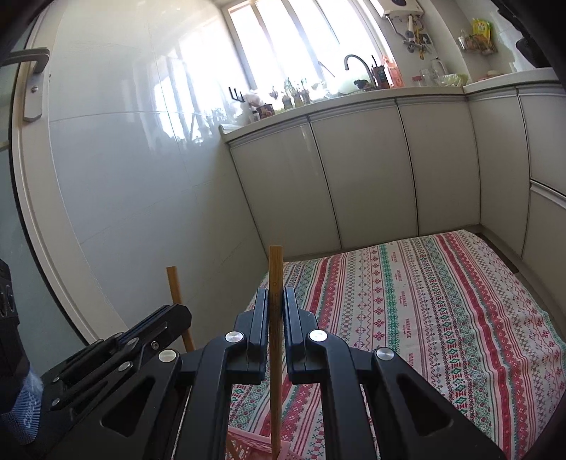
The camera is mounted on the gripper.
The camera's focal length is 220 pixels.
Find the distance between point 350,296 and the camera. Approx. 0.397 m.
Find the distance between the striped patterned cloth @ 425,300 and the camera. Approx. 0.308 m.
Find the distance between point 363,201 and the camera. Approx. 0.918 m.
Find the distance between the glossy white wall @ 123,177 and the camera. Approx. 0.442 m.
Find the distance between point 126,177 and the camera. Approx. 0.451 m.
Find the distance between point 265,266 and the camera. Approx. 1.150 m.
